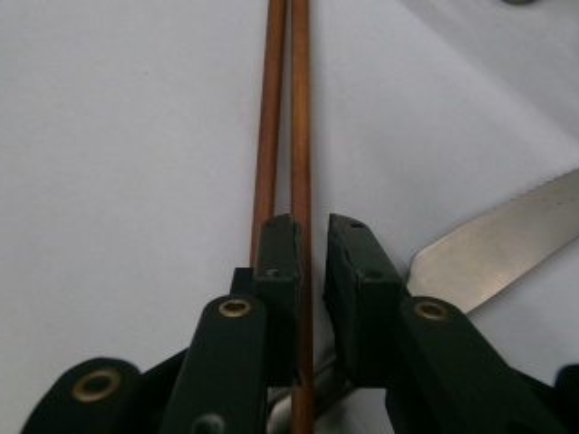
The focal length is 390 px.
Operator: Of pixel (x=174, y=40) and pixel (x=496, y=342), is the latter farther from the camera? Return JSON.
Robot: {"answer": false}
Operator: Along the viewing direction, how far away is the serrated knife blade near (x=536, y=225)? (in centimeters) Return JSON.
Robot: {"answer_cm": 12}
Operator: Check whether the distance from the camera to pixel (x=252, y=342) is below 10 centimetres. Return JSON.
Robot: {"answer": true}
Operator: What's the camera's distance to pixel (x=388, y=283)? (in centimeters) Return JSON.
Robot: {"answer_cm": 7}
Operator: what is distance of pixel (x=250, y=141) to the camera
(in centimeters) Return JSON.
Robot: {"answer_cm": 14}
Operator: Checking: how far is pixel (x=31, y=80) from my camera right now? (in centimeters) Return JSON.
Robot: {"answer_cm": 16}
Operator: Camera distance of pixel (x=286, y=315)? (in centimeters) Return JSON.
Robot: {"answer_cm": 7}
